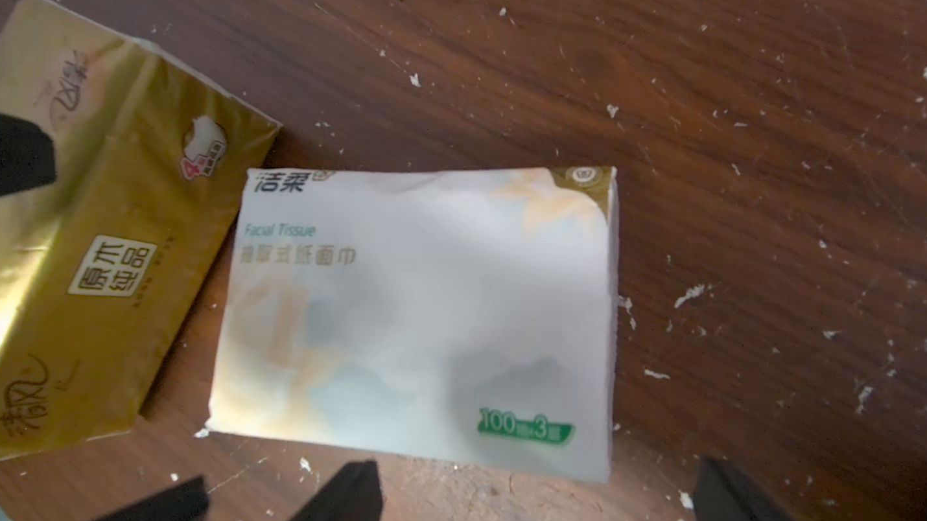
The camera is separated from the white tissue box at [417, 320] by 13.8cm.
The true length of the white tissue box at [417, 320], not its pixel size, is 13.1cm.
